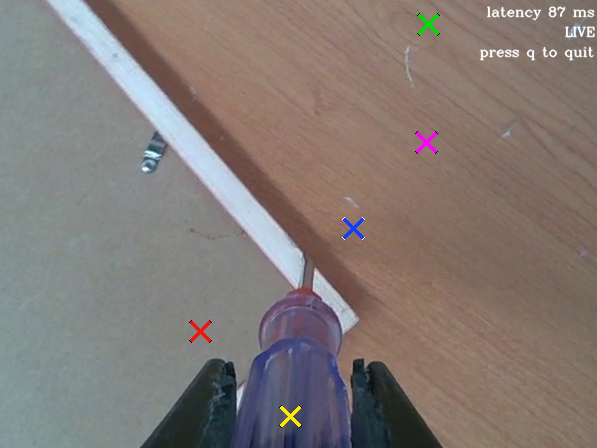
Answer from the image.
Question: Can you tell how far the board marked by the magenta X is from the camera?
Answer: 27.0 cm

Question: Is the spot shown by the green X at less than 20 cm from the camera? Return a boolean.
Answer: false

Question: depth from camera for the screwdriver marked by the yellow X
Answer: 9.3 cm

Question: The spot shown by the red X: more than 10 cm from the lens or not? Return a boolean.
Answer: true

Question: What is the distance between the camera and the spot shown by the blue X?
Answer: 25.9 cm

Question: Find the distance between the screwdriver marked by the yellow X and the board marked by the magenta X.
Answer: 20.8 cm

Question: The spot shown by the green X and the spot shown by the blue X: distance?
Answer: 12.8 cm

